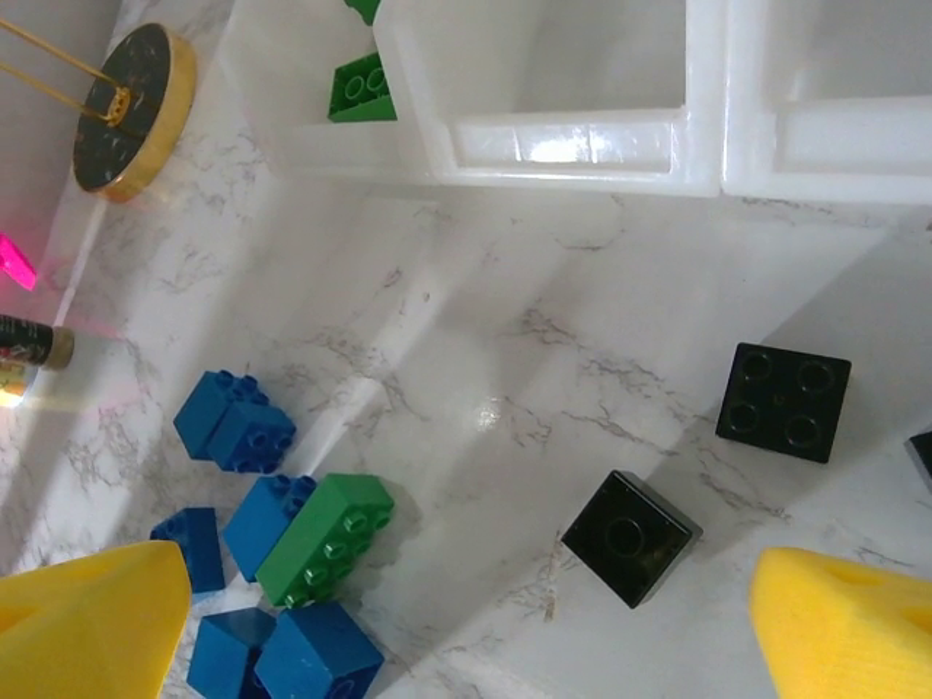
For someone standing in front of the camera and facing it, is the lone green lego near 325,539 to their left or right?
right
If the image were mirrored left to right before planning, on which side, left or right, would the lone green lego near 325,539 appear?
right
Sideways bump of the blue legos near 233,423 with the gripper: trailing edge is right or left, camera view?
right
